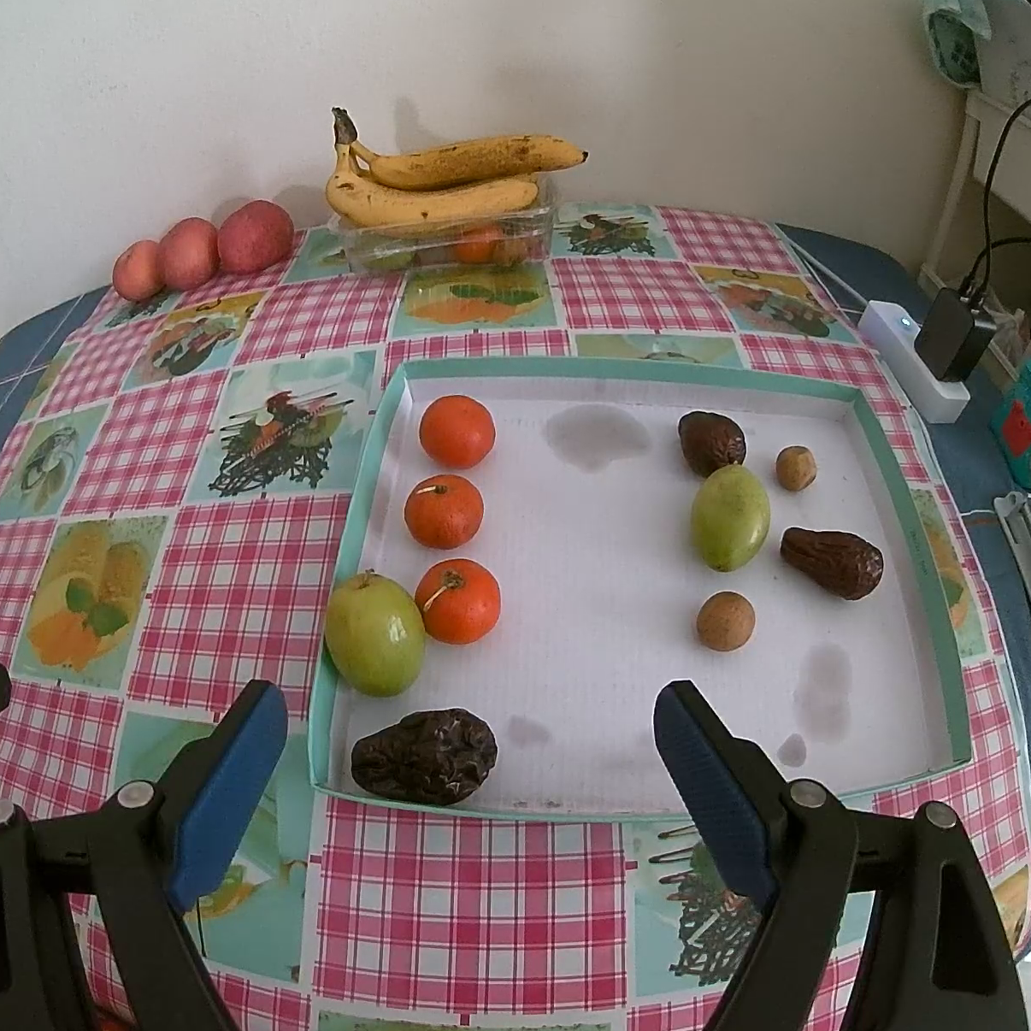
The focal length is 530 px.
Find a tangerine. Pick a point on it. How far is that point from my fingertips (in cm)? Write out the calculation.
Where the fingertips would meet: pixel (471, 690), depth: about 12.9 cm
Tangerine: pixel (457, 597), depth: about 20.6 cm
Ahead = object depth - fingertip depth = 20.6 - 12.9 = 7.7 cm
Right of the fingertips: about -0.5 cm
Down from the fingertips: about -1.6 cm
Distance = sqrt(ahead^2 + right^2 + down^2) = sqrt(7.7^2 + (-0.5)^2 + (-1.6)^2) = 7.9 cm
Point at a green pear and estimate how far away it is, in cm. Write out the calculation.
Position in the image: (376, 639)
Edges: (347, 579), (403, 690)
Size in pixels = sqrt((403 - 347)^2 + (690 - 579)^2) = 124 px
Actual size: about 4.8 cm
Depth = focal length * actual size / size in pixels = 530 * 4.8 / 124 = 20.5 cm
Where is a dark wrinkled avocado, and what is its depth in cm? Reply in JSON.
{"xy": [842, 562], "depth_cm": 19.6}
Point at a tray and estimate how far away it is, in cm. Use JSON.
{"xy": [599, 573], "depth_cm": 23.7}
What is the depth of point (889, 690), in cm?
18.6
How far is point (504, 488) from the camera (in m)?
0.267
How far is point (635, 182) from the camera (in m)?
0.423
